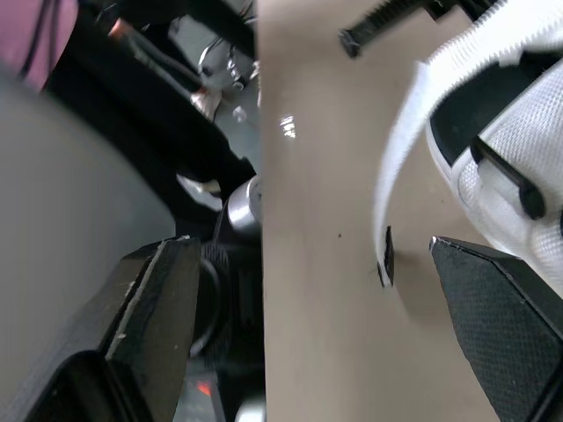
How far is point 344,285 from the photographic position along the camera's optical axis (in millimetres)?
159

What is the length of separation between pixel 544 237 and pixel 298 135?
14.0cm

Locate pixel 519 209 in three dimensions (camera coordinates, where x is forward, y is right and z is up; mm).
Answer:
(109, 75, 0)

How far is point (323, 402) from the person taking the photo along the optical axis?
144mm

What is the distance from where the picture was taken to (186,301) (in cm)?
8.5

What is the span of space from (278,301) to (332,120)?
4.22 inches

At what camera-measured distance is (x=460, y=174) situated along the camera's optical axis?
13.4 centimetres

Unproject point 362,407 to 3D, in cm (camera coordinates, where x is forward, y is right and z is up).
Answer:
(13.4, 3.1, -7.7)

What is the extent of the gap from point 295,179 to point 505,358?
146 millimetres

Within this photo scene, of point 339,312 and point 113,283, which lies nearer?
point 113,283

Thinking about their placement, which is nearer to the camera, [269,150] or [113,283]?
[113,283]

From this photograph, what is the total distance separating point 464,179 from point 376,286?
0.187 ft

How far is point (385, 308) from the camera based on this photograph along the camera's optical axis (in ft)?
0.48

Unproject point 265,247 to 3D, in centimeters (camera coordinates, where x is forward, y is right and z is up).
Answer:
(19.4, -1.0, -2.0)

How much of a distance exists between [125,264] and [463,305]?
81mm

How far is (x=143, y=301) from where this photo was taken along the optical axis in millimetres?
65

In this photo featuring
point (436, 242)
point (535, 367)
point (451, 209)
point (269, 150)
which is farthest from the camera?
point (269, 150)

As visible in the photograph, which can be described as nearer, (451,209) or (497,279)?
(497,279)

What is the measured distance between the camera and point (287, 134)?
0.22 meters

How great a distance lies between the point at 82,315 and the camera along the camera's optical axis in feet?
0.20

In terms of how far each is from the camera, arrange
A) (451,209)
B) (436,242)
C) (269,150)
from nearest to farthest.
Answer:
(436,242)
(451,209)
(269,150)

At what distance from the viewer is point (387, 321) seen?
0.468 ft

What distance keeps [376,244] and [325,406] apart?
0.07 metres
